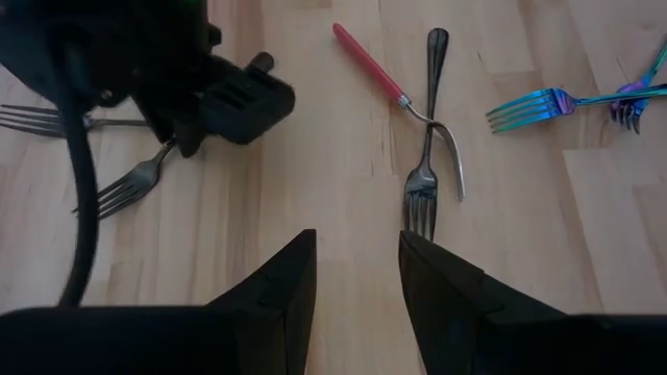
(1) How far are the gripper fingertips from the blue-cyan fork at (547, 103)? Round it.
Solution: The distance from the fingertips to the blue-cyan fork at (547, 103) is 0.24 m.
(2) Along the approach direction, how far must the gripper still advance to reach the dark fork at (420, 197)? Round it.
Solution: Measured along the approach axis, the fingertips are short of the dark fork at (420, 197) by 0.15 m.
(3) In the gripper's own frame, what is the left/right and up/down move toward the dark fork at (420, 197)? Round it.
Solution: The alignment correction needed for the dark fork at (420, 197) in the gripper frame is 0.06 m right and 0.04 m down.
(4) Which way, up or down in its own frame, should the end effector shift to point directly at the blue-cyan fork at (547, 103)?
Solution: In the gripper's frame, the vertical direction toward the blue-cyan fork at (547, 103) is up.
